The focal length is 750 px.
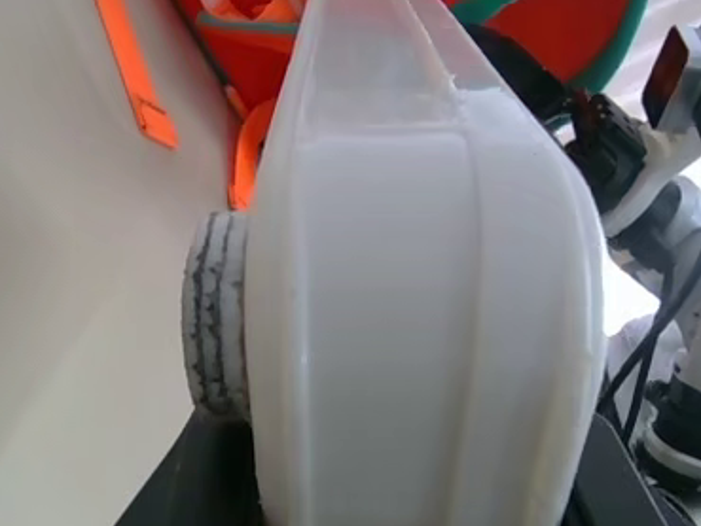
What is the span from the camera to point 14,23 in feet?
0.76

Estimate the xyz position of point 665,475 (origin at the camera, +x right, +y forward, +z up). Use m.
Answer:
(0.165, 0.387, -0.112)

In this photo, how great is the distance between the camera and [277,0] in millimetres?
389

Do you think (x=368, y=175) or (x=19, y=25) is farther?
(x=19, y=25)

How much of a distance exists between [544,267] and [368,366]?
0.049 feet

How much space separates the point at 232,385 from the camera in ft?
0.21

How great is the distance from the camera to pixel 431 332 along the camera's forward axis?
54 mm

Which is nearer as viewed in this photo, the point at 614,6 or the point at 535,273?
the point at 535,273

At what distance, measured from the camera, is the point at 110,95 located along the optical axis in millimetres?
269

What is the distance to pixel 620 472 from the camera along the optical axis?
6.4 centimetres

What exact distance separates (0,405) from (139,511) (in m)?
0.12

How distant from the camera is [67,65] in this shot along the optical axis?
0.25m

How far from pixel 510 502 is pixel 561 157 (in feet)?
0.09

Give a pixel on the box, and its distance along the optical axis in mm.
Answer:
(421, 358), 54 mm

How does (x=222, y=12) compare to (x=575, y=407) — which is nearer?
(x=575, y=407)

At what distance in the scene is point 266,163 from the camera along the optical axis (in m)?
0.06

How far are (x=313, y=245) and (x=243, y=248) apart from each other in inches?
0.48

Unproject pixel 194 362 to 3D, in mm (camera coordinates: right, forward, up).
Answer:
(-14, 66, -9)
